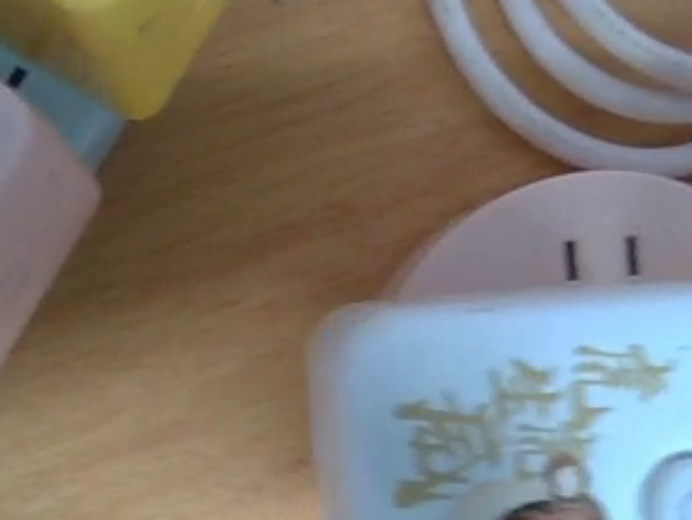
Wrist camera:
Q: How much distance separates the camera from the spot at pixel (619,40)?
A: The camera is 20.3 centimeters from the spot at pixel (619,40).
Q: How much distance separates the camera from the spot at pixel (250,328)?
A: The camera is 20.4 centimeters from the spot at pixel (250,328).
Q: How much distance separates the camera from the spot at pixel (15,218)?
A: The camera is 12.9 centimeters from the spot at pixel (15,218).
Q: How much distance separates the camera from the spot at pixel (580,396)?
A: The camera is 11.9 centimeters from the spot at pixel (580,396).
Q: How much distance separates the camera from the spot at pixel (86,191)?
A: The camera is 16.2 centimeters from the spot at pixel (86,191).
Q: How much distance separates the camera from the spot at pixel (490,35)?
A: The camera is 21.3 centimeters from the spot at pixel (490,35).
